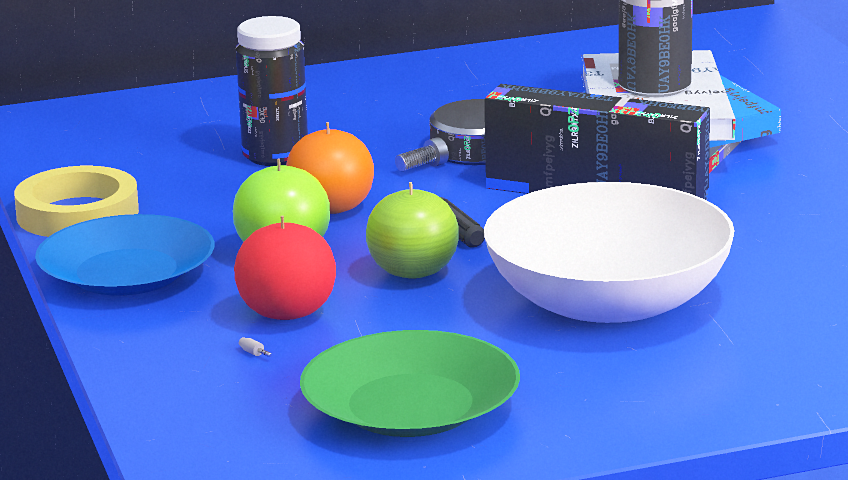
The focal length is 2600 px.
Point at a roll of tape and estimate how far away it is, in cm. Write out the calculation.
Location: (73, 186)
Edges: (16, 211), (135, 181)
Apparent span = √((135 − 16)² + (211 − 181)²) = 123 px
Actual span ≈ 10.8 cm
Distance from the camera = focal length × actual span / apparent span = 2600 × 10.8 / 123 = 228.3 cm
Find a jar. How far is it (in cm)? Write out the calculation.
Location: (271, 88)
Edges: (238, 93), (305, 89)
Apparent span = √((305 − 238)² + (93 − 89)²) = 67 px
Actual span ≈ 6.0 cm
Distance from the camera = focal length × actual span / apparent span = 2600 × 6.0 / 67 = 232.8 cm
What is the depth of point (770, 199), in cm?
225.5
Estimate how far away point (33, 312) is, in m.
2.668
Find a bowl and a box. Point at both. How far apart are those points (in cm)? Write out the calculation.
Bowl: at (609, 248), depth ≈ 213.2 cm
Box: at (592, 141), depth ≈ 223.7 cm
Difference across the image ≈ 9.2 cm
Depth difference = 223.7 − 213.2 = 10.5 cm
Total distance = √(difference across the image² + depth difference²) = √(9.2² + 10.5²) = 14.0 cm
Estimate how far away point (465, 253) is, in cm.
216.7
